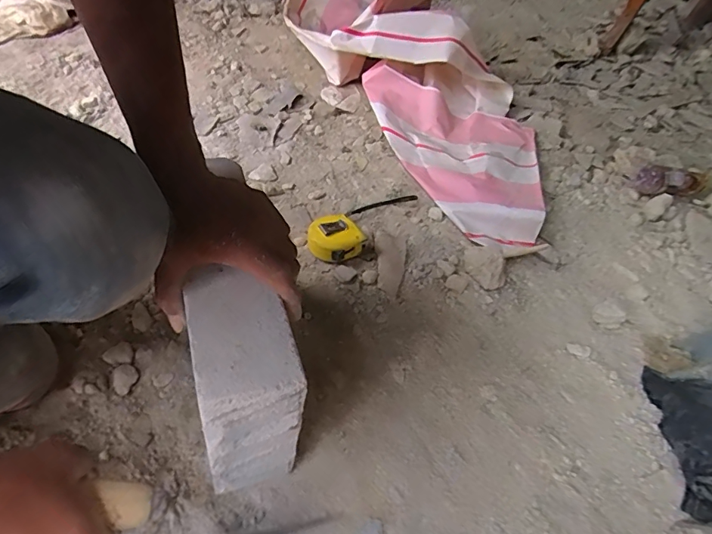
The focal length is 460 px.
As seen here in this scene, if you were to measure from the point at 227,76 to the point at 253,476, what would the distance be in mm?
875

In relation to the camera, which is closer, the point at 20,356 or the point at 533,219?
the point at 20,356

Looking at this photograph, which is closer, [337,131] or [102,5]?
[102,5]

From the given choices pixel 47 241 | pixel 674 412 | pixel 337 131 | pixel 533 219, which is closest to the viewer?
pixel 47 241

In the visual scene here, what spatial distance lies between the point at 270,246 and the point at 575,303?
1.608ft

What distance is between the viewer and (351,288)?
633mm

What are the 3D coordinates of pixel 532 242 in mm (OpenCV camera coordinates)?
(273, -39, 726)

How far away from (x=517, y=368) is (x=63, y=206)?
0.530m

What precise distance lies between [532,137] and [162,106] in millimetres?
751

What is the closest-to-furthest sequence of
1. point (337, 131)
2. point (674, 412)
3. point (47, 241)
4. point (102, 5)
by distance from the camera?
1. point (47, 241)
2. point (102, 5)
3. point (674, 412)
4. point (337, 131)

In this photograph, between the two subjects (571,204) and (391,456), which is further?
(571,204)

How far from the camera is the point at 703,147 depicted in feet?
3.234

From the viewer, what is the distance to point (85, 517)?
300 millimetres

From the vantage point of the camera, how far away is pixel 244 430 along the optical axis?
1.138ft

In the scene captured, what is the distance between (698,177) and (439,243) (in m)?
0.485

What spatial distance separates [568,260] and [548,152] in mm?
275

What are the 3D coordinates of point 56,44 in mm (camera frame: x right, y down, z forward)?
(-688, -511, 1004)

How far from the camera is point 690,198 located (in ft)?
2.793

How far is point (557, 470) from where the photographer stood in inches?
20.30

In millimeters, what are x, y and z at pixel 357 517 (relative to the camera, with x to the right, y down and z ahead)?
(1, 247, 455)

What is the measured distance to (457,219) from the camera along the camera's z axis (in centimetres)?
73.4

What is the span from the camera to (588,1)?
165.0 cm

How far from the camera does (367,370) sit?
55.7cm
